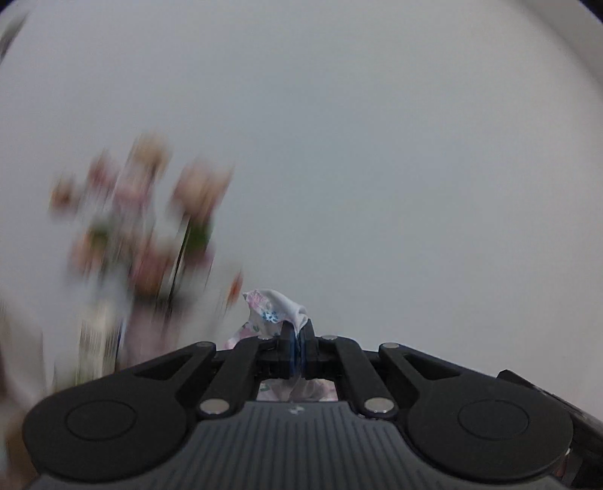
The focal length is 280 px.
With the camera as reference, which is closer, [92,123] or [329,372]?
[329,372]

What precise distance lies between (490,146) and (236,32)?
0.670 m

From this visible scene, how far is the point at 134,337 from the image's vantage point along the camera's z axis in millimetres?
513

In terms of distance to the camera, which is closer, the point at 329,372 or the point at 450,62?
the point at 329,372

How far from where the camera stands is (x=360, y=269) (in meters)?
0.607

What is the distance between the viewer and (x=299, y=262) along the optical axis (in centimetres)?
61.0

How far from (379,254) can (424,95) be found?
386 mm

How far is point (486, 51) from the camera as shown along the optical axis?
477mm

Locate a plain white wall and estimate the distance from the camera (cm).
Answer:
[377, 151], 55.2 cm

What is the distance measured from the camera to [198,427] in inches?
1.99

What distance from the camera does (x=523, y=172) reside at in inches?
20.79

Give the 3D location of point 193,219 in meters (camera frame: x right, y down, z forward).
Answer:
(-0.141, -0.049, 0.362)

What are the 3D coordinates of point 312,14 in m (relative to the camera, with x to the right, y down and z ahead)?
(0.035, -0.577, 0.485)

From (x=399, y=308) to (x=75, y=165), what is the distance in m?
0.925

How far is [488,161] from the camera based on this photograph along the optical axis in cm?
53.4

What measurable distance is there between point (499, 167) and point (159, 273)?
775 millimetres

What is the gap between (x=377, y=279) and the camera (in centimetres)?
60.8

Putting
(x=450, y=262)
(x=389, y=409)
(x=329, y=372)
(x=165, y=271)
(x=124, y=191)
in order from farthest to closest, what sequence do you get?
(x=450, y=262) > (x=165, y=271) > (x=124, y=191) > (x=329, y=372) > (x=389, y=409)
